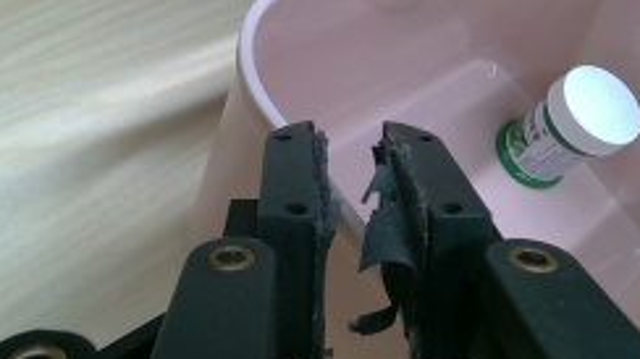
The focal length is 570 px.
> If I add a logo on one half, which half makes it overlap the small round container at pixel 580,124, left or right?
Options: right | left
right
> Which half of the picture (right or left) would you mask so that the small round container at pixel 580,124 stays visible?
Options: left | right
left
